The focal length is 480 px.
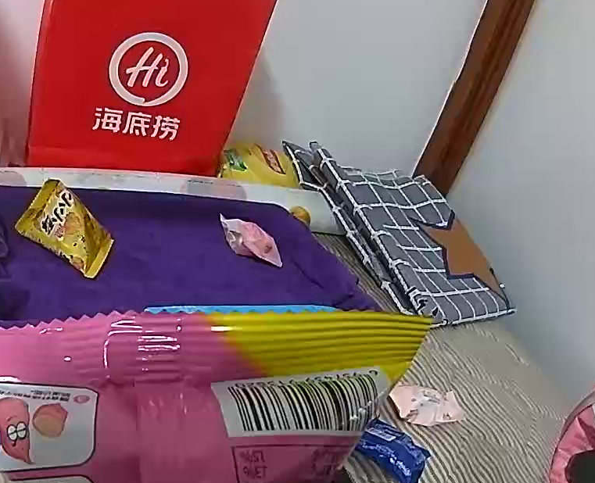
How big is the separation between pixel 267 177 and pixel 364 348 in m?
0.561

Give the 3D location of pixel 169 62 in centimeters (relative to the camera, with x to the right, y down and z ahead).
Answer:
(-12.7, -19.7, 48.1)

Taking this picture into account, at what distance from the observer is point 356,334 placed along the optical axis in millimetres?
90

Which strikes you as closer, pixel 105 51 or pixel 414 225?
pixel 105 51

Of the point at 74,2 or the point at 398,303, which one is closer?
the point at 74,2

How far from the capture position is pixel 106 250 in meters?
0.404

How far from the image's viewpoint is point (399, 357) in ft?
0.308

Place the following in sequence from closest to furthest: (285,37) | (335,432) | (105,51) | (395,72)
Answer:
1. (335,432)
2. (105,51)
3. (285,37)
4. (395,72)

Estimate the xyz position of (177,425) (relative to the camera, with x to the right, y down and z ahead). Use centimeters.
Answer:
(-1.8, 2.9, 7.0)

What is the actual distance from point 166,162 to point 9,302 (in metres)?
0.287

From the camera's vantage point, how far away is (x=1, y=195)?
379 mm

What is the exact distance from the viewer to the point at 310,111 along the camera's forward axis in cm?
73.5

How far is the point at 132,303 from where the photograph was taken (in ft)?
1.189

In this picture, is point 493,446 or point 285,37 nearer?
point 493,446

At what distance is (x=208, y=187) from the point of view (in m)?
0.529

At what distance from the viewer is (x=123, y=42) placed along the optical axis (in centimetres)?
44.6

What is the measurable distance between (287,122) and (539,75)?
1.486ft

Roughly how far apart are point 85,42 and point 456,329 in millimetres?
522

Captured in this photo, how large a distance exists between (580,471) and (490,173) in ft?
2.348

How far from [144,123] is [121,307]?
0.242 m

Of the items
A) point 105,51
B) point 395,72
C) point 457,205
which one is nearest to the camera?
point 105,51

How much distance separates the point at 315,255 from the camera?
502 mm

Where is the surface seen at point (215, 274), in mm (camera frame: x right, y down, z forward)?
(-77, 31, 444)
